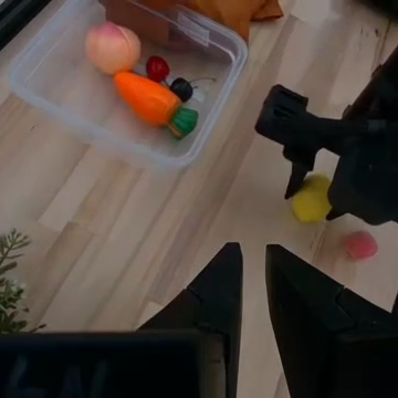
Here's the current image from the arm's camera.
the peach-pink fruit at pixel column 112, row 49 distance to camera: 35.0cm
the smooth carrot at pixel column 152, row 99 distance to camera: 34.3cm
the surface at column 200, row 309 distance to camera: 6.6cm
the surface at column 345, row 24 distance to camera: 49.9cm
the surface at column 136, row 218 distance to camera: 33.8cm
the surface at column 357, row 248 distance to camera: 35.8cm
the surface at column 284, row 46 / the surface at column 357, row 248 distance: 27.3cm
